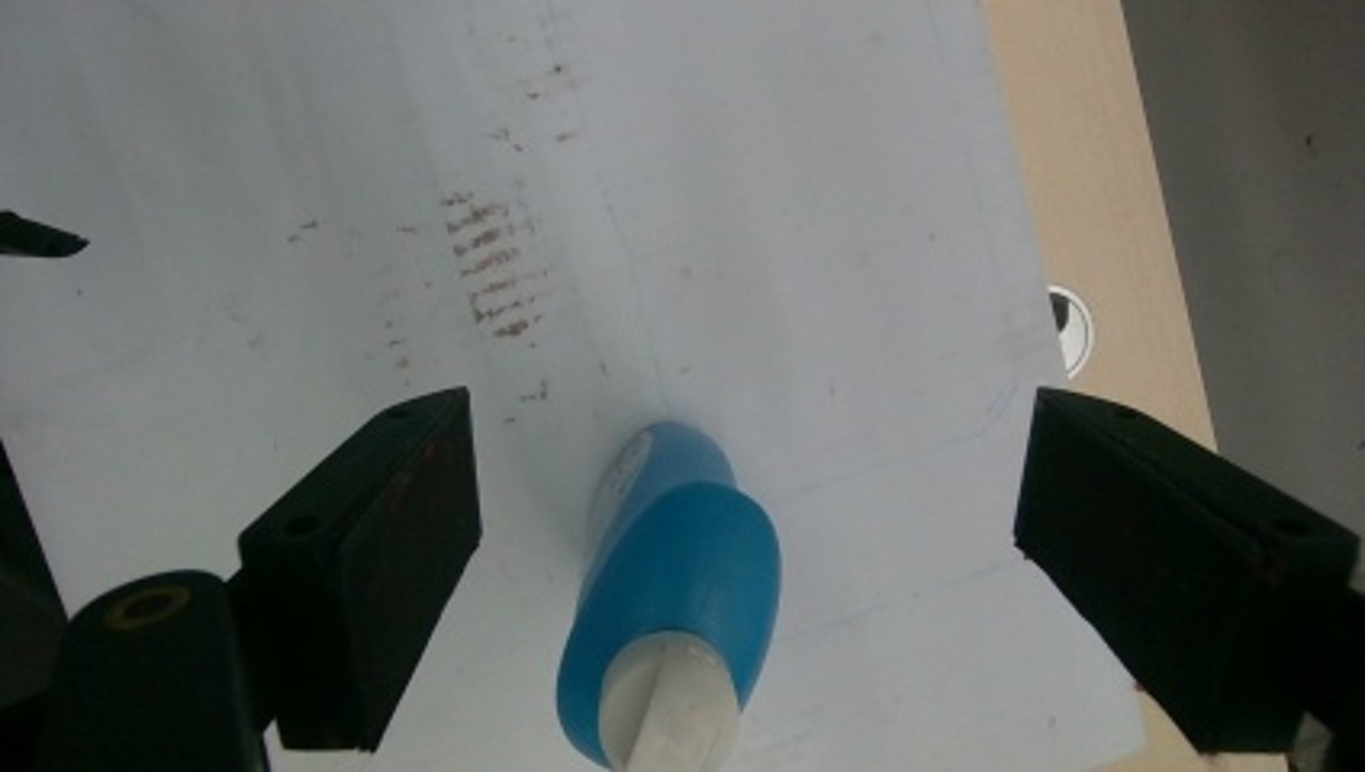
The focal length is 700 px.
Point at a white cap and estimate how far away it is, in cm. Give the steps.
Position in the image: (671, 699)
Edge pixels: (603, 701), (735, 701)
Span in pixels = 735 − 603 = 132 px
Actual span ≈ 3.0 cm
Distance from the camera = focal length × actual span ÷ span in pixels = 700 × 3.0 ÷ 132 = 15.9 cm
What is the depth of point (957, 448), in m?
0.361
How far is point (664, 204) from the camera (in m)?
0.340
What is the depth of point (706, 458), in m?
0.290
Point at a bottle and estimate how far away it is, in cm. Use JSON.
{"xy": [664, 651], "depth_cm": 16.2}
